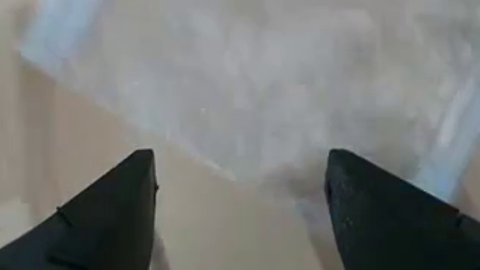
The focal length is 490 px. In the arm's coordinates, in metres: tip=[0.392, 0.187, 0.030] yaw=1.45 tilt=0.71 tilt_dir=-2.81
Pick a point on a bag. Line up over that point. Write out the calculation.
Bag: at (285, 17)
Spot straight below the gripper: (292, 182)
Offset right in the picture ≈ 0.000 m
Offset up in the picture ≈ 0.053 m
Picture right, in the arm's axes = (cos(yaw), sin(yaw)) = (cos(1.45), sin(1.45)) = (0.121, 0.993)
Picture up, in the arm's axes = (-sin(yaw), cos(yaw)) = (-0.993, 0.121)
Move = offset right · picture right + offset up · picture up = 0.000 · (0.121, 0.993) + 0.053 · (-0.993, 0.121) = (-0.053, 0.006) m
Goal = tip + move = (0.392, 0.187) + (-0.053, 0.006) = (0.339, 0.193) m
Distance to move = √((-0.053)² + 0.006²) = 0.053 m
Lined up before moving (within 0.02 m)? 0.053 ≥ 0.02, so no
